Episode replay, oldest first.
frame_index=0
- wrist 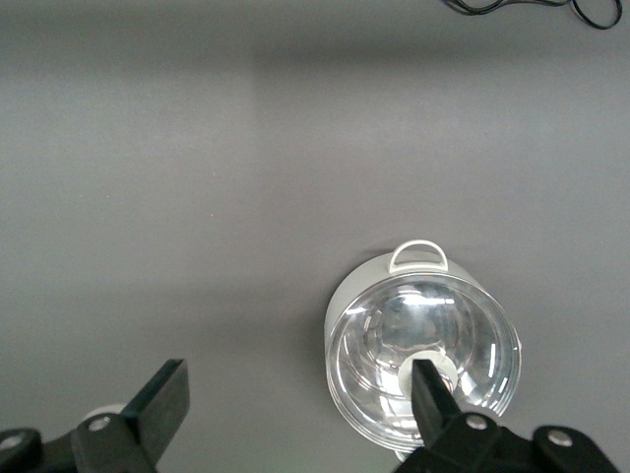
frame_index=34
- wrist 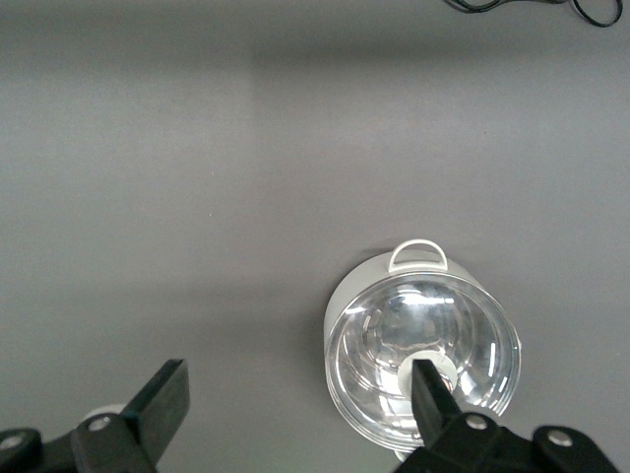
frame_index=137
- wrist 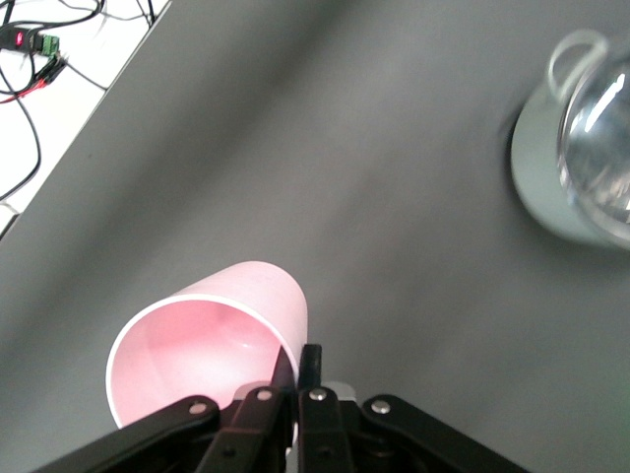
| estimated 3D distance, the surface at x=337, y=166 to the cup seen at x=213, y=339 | 391 millimetres |
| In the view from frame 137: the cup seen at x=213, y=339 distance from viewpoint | 197 millimetres |
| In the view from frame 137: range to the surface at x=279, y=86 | 537 millimetres |
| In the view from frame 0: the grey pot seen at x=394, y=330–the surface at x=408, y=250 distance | 153 millimetres |
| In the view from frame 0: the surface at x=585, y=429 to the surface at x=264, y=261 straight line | 589 millimetres |
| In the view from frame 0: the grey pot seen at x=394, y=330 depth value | 583 millimetres |
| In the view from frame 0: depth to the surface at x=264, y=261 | 589 millimetres |
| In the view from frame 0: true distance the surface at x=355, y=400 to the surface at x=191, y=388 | 290 millimetres |
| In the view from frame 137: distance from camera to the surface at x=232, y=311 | 209 millimetres |
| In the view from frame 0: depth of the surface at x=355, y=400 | 501 millimetres |
